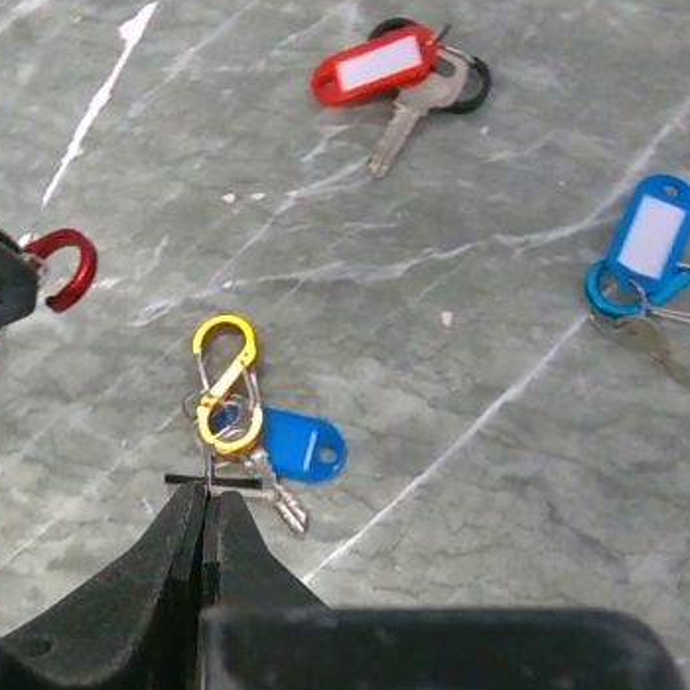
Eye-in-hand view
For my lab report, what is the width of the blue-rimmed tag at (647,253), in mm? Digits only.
22

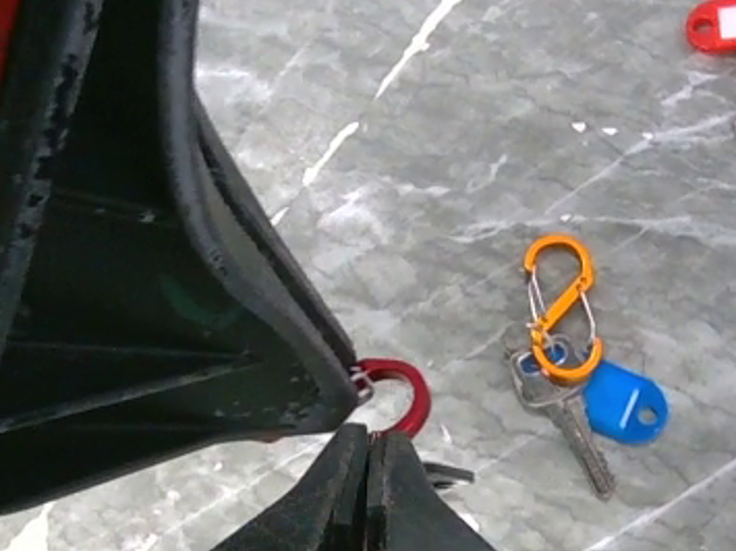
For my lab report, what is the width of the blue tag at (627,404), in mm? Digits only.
27

